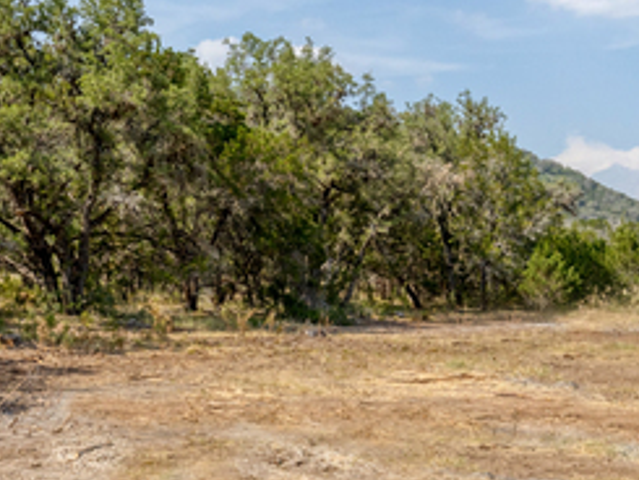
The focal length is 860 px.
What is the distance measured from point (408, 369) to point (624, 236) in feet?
182

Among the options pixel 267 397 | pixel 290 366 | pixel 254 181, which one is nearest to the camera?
pixel 267 397

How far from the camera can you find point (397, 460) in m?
11.2

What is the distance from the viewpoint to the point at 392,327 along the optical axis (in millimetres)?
33052

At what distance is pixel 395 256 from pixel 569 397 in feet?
93.3

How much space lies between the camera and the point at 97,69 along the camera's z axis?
30.8 meters

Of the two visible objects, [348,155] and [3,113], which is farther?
[348,155]

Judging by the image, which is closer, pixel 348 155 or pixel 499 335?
pixel 499 335

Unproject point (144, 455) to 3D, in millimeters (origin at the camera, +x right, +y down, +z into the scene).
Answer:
(-2181, 2815, 11736)

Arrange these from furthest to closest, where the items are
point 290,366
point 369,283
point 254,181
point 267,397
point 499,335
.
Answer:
point 369,283, point 254,181, point 499,335, point 290,366, point 267,397

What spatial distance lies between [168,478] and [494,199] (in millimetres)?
34553

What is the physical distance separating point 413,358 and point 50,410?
364 inches

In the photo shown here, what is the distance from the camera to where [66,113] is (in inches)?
1178

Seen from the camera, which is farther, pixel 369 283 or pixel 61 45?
pixel 369 283

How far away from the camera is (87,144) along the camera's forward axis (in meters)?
30.4

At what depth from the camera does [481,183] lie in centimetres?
4316

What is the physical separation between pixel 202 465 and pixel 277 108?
28.9 meters

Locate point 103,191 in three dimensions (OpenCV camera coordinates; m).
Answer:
(-6.84, -1.49, 30.89)

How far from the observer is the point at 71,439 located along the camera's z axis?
501 inches

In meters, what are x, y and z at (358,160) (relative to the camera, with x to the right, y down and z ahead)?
(1.82, -3.31, 37.31)

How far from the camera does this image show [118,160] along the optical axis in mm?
31022

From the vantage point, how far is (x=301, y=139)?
37.0m

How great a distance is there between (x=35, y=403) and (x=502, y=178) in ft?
105
